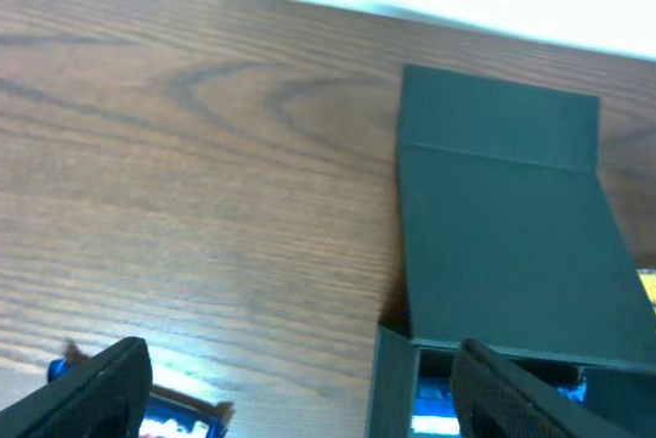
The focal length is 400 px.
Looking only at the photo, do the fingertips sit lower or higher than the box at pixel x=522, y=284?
lower
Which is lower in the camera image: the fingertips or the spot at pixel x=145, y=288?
the fingertips
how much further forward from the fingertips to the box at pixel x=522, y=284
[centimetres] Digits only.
17.6
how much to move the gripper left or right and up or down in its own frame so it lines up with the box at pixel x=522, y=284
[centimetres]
17.1 to the right, then 10.3 down
